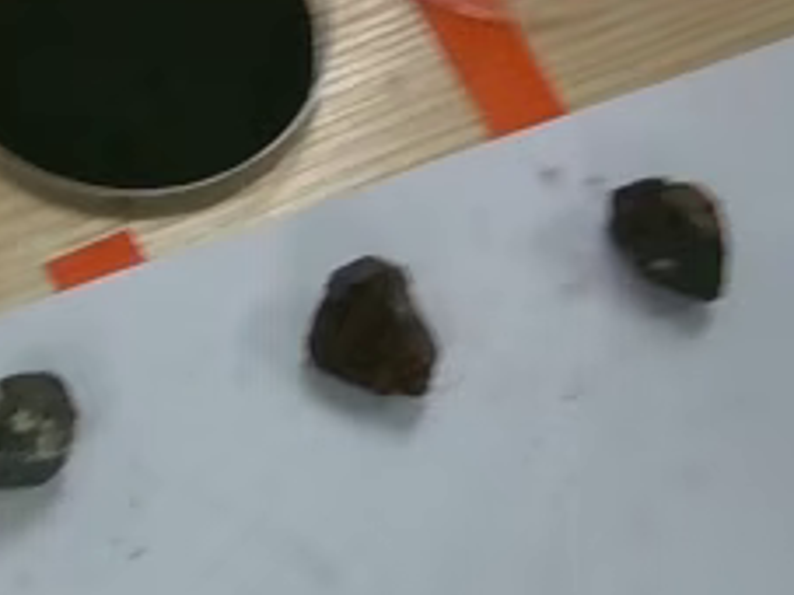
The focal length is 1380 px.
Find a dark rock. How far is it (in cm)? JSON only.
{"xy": [376, 348], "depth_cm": 26.8}
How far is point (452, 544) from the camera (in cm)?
26.8
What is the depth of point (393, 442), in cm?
27.6
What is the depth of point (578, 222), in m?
0.298
